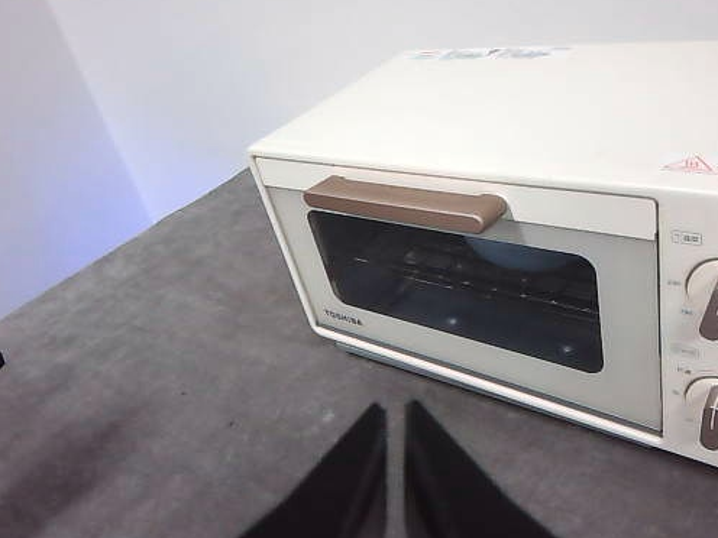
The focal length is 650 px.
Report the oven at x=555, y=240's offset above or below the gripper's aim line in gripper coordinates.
43 millimeters down.

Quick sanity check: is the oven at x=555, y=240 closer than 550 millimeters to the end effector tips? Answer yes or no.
Yes.

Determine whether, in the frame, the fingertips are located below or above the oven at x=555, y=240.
Below.

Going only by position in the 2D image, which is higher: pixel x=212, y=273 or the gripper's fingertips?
Pixel x=212, y=273.

